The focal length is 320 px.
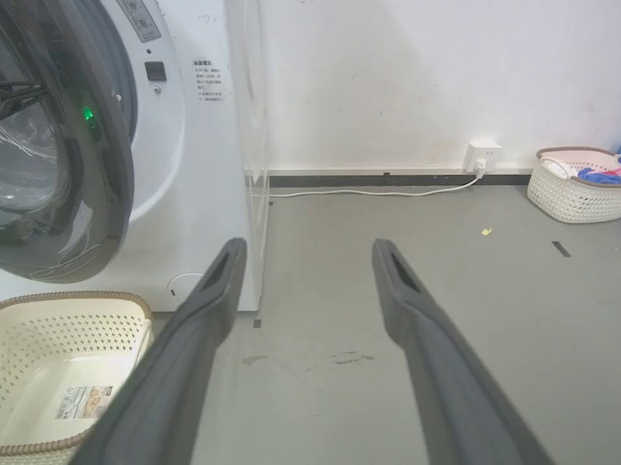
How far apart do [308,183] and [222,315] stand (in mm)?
1013

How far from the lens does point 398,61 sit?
866 millimetres

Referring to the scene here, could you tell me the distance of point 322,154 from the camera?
1026 mm

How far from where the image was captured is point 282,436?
0.504m

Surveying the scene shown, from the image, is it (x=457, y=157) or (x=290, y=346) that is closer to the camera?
(x=290, y=346)

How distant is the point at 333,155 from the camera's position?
3.388ft

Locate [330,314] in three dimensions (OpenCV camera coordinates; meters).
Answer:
(0.042, 0.180, 0.693)

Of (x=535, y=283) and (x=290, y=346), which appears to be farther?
(x=535, y=283)

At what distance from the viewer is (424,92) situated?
0.922 metres

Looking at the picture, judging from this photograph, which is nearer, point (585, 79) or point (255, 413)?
point (255, 413)

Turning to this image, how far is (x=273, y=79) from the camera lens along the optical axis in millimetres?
881

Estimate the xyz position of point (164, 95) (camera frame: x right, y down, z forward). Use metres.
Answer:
(-0.188, -0.177, 0.396)

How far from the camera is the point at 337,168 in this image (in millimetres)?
1062

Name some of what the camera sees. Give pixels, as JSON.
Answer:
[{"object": "door", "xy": [115, 161]}]

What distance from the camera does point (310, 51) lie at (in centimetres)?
84.2

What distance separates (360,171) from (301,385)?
713 mm

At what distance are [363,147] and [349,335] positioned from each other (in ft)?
2.014

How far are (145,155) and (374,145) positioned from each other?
74.2 cm
